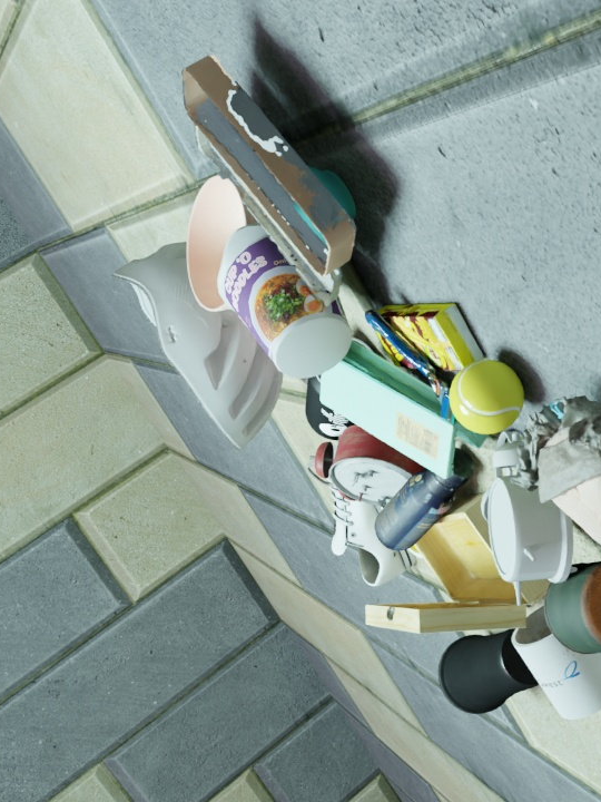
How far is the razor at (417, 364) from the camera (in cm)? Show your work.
Edge pixels: (368, 310), (453, 419)
Physical span parallel to the image plane ≈ 13.2 cm
Span in the image = √((453 - 368)² + (419 - 310)²) = 138 px
Focal length ≈ 1020 px
Distance = focal length · physical span / span in the image = 1020 · 13.2 / 138 = 97.6 cm
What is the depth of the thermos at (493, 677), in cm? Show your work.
Edge pixels: (442, 690), (519, 654)
Physical span parallel to the image plane ≈ 11.0 cm
Span in the image = √((519 - 442)² + (690 - 654)²) = 85 px
Distance = focal length · physical span / span in the image = 1020 · 11.0 / 85 = 132.0 cm
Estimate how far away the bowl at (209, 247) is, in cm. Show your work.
Edge pixels: (231, 180), (197, 302)
Physical span parallel to the image plane ≈ 14.1 cm
Span in the image = √((231 - 197)² + (302 - 180)²) = 127 px
Distance = focal length · physical span / span in the image = 1020 · 14.1 / 127 = 113.2 cm
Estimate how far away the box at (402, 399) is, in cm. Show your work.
Edge pixels: (337, 364), (473, 448)
Physical span parallel to the image plane ≈ 16.3 cm
Span in the image = √((473 - 337)² + (448 - 364)²) = 160 px
Distance = focal length · physical span / span in the image = 1020 · 16.3 / 160 = 103.9 cm
